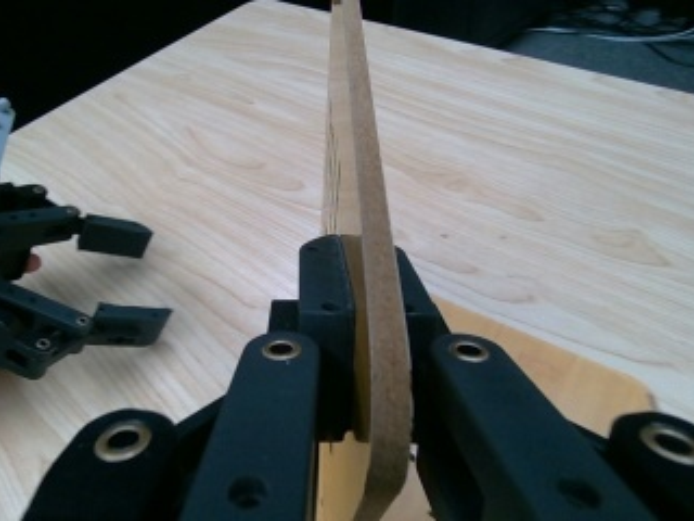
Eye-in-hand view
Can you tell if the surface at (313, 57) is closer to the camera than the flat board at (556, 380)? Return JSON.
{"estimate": false}
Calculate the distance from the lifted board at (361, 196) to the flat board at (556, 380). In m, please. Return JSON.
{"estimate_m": 0.173}
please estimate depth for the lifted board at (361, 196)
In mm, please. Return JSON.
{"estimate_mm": 87}
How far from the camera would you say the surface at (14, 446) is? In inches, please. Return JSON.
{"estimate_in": 8.8}
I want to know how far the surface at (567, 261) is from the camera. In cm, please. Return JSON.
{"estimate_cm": 27.3}
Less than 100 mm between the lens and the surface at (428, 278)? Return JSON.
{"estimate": false}
